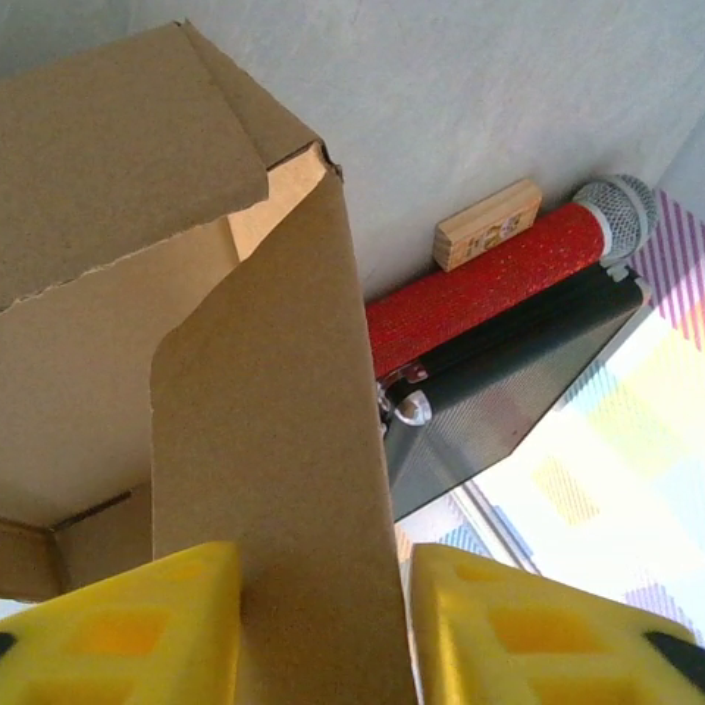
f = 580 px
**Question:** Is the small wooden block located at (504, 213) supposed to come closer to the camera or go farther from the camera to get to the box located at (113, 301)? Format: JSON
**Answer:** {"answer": "closer"}

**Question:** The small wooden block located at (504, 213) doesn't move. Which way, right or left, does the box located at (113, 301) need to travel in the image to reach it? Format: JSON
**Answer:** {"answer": "right"}

